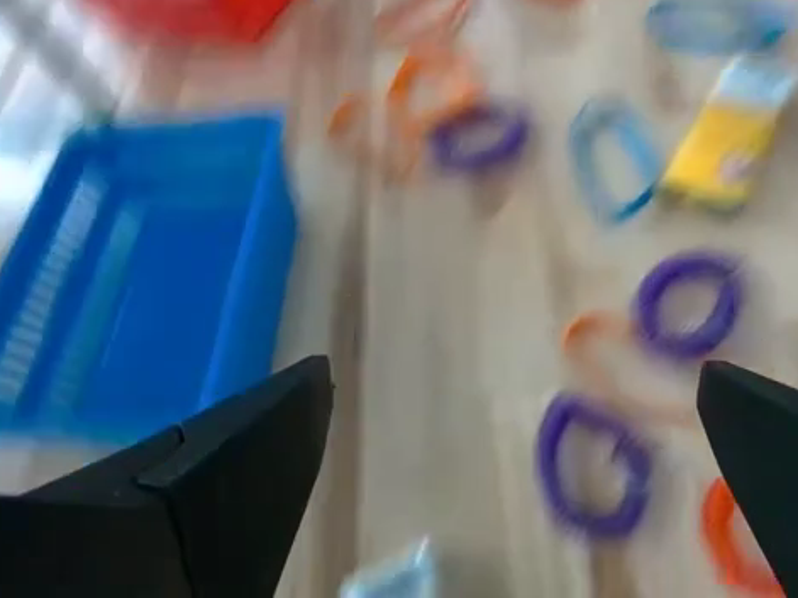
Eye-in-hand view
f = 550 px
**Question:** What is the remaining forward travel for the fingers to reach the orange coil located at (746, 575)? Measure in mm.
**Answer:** Approximately 47 mm.

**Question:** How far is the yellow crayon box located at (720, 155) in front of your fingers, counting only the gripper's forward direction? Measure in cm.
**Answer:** Approximately 17.2 cm.

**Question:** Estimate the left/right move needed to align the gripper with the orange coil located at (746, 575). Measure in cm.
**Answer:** 8.6 cm to the right.

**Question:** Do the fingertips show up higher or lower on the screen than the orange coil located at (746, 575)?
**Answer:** Higher.

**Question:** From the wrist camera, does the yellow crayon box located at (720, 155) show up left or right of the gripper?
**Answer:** Right.

